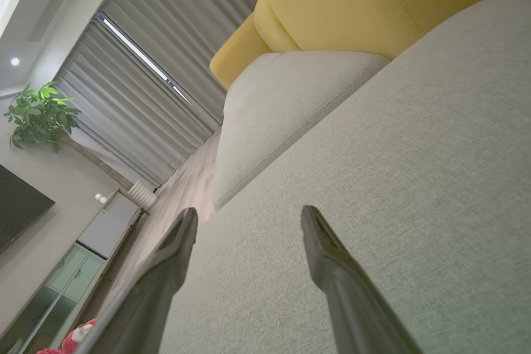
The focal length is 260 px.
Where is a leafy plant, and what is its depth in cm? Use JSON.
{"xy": [41, 114], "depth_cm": 279.1}
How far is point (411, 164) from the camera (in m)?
0.217
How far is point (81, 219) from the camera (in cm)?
284.9
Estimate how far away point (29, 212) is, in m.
2.375
